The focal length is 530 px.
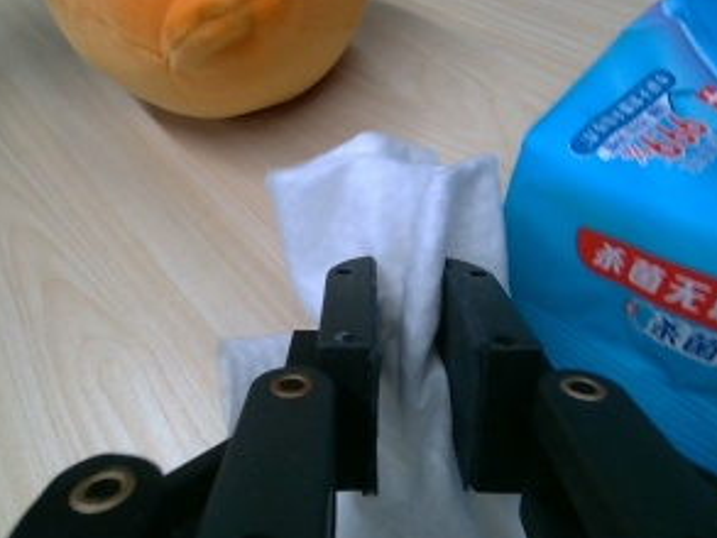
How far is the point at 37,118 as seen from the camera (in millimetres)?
273

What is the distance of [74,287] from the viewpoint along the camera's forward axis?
0.662ft

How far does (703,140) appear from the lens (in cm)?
11.3

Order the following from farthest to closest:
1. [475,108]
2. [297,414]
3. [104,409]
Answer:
[475,108], [104,409], [297,414]

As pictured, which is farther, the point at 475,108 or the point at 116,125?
the point at 116,125

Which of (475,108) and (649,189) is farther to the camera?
(475,108)

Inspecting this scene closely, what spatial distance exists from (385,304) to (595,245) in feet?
0.161

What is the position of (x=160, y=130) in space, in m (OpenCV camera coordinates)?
(-0.094, -0.065, 0.249)

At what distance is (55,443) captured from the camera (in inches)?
6.52

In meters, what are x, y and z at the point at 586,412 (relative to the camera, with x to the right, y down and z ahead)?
(0.027, 0.017, 0.064)

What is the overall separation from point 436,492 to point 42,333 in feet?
0.549

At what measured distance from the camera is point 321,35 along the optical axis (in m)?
0.205

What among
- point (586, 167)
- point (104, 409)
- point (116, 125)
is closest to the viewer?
point (586, 167)

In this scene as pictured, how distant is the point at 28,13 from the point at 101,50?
209 mm

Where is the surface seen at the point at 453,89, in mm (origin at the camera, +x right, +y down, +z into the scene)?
(41, -78, 229)

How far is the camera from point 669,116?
0.390 ft

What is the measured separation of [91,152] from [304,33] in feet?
0.399

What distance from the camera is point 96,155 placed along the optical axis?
0.246m

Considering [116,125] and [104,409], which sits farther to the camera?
[116,125]

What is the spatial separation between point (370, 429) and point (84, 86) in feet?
0.932

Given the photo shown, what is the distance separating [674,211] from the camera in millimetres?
102

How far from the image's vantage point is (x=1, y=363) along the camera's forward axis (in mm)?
187

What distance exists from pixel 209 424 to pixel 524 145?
0.390 feet
